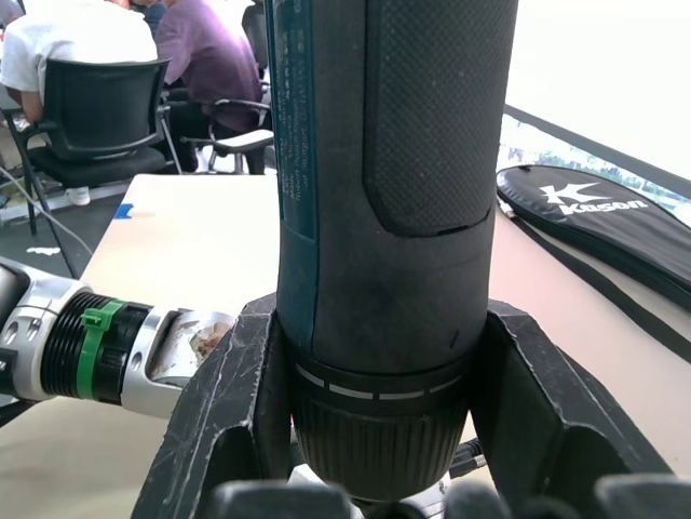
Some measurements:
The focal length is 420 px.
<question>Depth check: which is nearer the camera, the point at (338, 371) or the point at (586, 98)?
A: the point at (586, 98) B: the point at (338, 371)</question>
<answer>B</answer>
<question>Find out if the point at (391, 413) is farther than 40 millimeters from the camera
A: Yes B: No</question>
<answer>A</answer>
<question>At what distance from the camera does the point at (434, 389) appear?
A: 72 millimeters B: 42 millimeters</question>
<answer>A</answer>
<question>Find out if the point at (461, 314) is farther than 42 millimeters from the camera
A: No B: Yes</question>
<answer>B</answer>
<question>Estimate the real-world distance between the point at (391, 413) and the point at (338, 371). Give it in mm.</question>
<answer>12 millimeters.</answer>
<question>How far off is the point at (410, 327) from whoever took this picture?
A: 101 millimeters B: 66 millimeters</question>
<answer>B</answer>
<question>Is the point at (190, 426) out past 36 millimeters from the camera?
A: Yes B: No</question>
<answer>A</answer>
